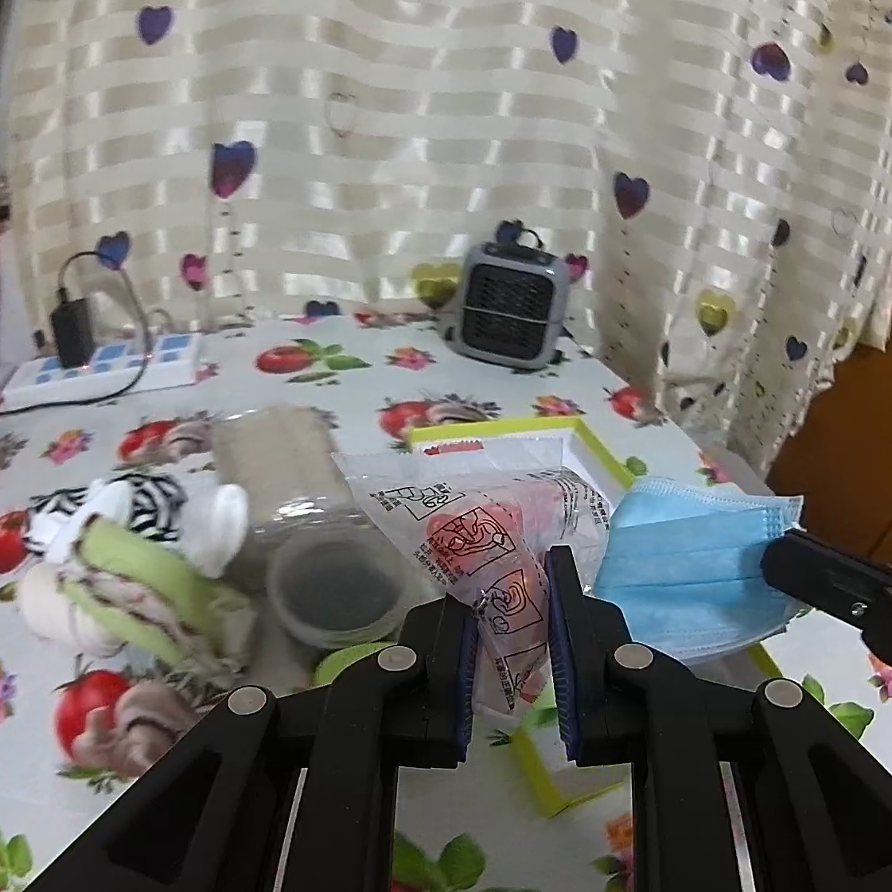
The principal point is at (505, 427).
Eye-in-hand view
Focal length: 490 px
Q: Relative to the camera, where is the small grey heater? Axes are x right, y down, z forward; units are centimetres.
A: [0.4, -14.6, 51.0]
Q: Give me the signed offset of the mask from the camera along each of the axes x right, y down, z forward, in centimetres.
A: [6.8, 5.8, 16.5]
